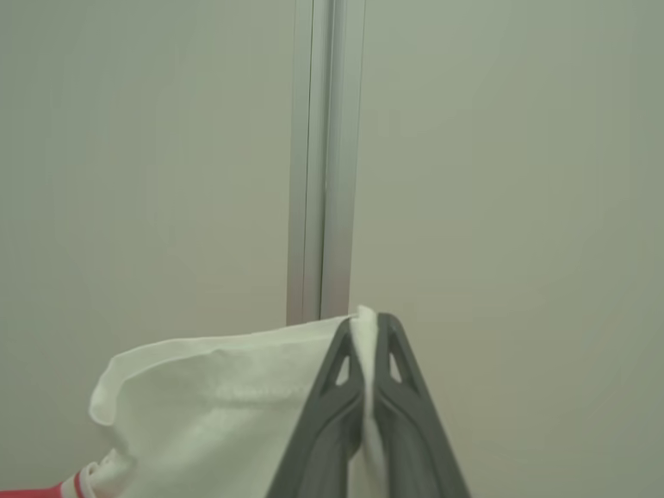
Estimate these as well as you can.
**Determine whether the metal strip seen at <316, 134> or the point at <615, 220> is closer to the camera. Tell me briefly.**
Looks like the point at <615, 220>.

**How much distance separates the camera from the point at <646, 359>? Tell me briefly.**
Approximately 36.5 cm.

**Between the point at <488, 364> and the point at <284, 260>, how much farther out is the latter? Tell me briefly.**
Around 6.9 cm, I think.

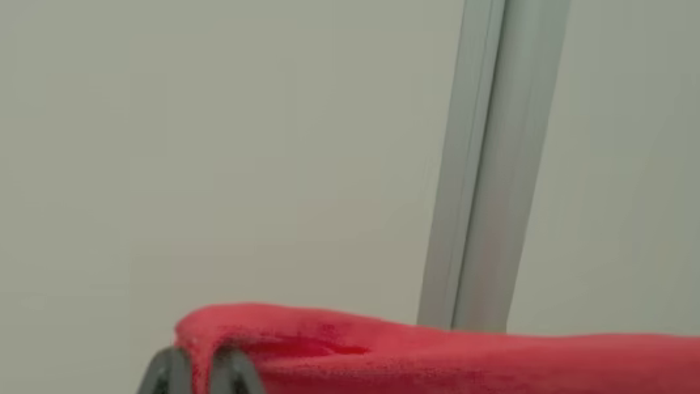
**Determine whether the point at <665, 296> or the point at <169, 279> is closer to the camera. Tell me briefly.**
Looks like the point at <169, 279>.

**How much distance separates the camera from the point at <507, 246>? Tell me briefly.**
Approximately 43.5 cm.

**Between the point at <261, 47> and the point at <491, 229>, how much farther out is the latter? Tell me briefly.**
Around 6.4 cm, I think.

